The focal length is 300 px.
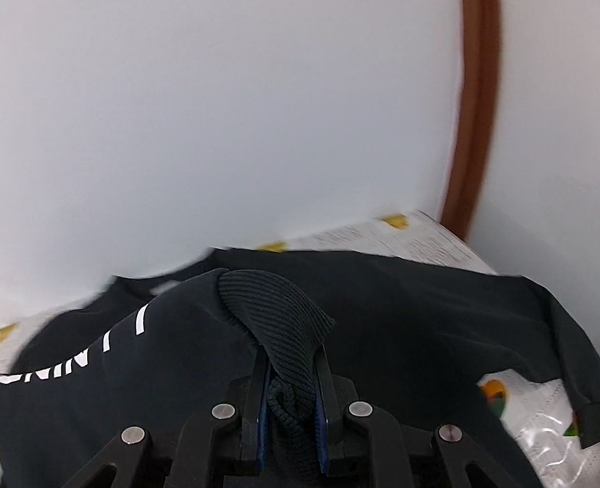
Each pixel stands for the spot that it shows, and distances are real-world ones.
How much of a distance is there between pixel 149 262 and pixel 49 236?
170 millimetres

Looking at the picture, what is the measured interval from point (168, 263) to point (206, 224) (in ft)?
0.284

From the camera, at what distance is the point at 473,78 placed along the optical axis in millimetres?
436

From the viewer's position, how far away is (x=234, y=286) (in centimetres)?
11.2

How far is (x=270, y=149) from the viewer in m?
0.412

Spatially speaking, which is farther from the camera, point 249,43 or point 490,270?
point 490,270

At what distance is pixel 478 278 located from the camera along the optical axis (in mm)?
358

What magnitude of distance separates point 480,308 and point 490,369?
9.0 centimetres

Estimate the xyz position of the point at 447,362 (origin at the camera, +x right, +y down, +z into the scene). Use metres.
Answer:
(0.144, 0.110, 0.241)

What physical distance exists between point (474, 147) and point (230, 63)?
1.600ft

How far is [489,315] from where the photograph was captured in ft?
0.951

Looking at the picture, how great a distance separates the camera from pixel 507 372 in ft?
0.861

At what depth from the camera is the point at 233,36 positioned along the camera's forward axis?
0.988 ft

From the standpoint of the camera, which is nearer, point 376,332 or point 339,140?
point 376,332

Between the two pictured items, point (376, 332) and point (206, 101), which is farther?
point (206, 101)

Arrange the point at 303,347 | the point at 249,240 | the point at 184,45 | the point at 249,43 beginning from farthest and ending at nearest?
the point at 249,240, the point at 249,43, the point at 184,45, the point at 303,347

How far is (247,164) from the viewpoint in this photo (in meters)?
0.409

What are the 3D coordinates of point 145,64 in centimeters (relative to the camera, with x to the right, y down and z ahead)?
(-18.2, -22.5, 27.4)

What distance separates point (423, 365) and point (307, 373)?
203mm

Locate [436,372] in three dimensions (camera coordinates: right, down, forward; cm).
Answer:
(13.0, 11.7, 23.6)

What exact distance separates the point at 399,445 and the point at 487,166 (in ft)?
2.059

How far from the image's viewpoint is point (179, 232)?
41.3 cm

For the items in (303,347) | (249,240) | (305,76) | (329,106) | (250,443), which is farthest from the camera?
(249,240)
